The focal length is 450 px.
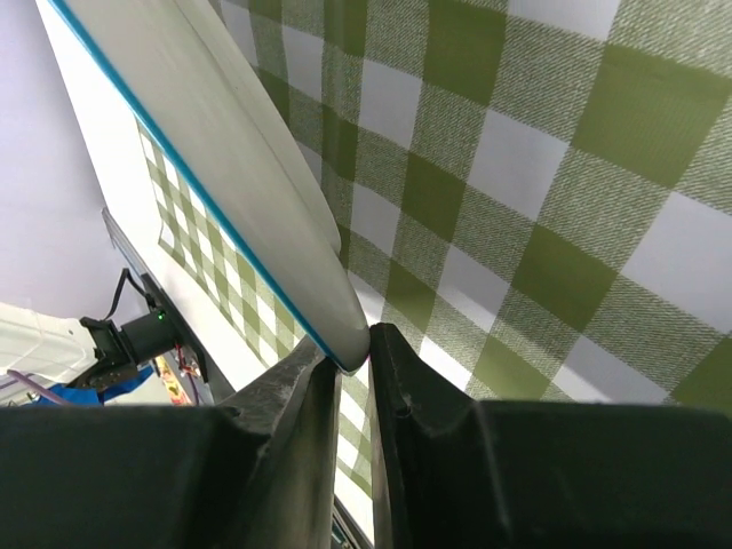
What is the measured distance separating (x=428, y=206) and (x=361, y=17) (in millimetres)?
64

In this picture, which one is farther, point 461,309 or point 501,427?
point 461,309

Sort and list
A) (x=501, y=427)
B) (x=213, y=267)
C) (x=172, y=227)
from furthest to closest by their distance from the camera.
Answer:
(x=172, y=227), (x=213, y=267), (x=501, y=427)

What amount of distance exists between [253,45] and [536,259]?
6.13 inches

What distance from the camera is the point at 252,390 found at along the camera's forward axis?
0.084 meters

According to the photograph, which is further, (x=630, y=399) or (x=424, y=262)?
(x=424, y=262)

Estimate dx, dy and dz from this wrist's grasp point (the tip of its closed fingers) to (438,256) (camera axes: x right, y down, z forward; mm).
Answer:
(29, -24, 11)

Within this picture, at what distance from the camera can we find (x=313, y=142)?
19.4cm

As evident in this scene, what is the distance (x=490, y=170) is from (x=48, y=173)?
2.581ft

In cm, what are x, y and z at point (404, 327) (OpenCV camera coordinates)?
(1.8, 2.5, 19.5)

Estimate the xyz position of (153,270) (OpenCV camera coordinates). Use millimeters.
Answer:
(-294, -1, 627)

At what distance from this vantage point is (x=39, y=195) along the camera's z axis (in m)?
0.706

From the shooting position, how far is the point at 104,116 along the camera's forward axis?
49.3cm

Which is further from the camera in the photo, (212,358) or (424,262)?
(212,358)

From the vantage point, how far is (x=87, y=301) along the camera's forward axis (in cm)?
86.8

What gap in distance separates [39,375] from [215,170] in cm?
59.5

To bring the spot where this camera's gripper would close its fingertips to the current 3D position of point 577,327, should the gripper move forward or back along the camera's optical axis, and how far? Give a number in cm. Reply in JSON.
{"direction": "back", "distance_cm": 2.2}

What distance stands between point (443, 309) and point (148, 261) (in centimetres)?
56.8

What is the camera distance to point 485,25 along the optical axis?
112mm

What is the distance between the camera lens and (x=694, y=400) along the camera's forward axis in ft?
0.357

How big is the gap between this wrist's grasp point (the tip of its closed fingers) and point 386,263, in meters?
0.045

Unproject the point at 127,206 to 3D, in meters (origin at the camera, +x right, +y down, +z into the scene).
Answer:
(-0.314, -0.086, 0.594)

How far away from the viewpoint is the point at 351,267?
208 mm

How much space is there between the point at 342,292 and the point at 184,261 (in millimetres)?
396

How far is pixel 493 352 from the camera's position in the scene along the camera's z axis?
158 millimetres

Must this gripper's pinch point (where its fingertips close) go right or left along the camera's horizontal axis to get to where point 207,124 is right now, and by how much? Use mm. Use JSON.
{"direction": "left", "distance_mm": 23}

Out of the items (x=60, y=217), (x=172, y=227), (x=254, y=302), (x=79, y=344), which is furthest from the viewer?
(x=60, y=217)
